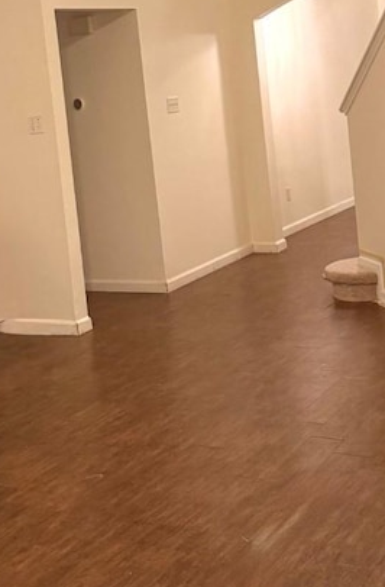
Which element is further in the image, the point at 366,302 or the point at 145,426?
the point at 366,302

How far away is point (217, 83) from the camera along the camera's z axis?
745cm

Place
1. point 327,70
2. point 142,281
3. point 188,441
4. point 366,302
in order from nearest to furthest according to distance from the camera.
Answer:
1. point 188,441
2. point 366,302
3. point 142,281
4. point 327,70

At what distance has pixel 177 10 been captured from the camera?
273 inches

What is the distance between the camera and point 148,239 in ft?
22.9

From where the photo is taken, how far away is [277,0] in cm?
729

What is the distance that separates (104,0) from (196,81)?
1.23 meters

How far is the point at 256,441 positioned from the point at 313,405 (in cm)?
45

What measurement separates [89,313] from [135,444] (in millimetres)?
2515

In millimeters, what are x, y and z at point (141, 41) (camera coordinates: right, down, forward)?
(-375, -1832, 6534)

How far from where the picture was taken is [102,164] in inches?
277

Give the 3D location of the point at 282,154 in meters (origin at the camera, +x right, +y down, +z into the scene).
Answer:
(0.82, -1.26, 8.29)

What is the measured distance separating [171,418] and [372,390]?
97 centimetres

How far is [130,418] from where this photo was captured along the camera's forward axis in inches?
181

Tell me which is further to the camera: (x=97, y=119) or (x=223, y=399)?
(x=97, y=119)

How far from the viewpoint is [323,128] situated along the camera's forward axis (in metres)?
8.99

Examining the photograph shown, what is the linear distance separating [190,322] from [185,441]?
1.96 metres

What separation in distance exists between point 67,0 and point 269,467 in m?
3.49

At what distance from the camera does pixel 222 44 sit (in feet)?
24.6

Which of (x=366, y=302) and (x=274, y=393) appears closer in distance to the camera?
(x=274, y=393)

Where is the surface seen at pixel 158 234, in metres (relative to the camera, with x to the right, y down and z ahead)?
(-0.25, -0.45, 6.89)

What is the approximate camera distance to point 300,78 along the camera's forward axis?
8590 millimetres

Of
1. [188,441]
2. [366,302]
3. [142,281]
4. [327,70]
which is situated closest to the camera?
[188,441]
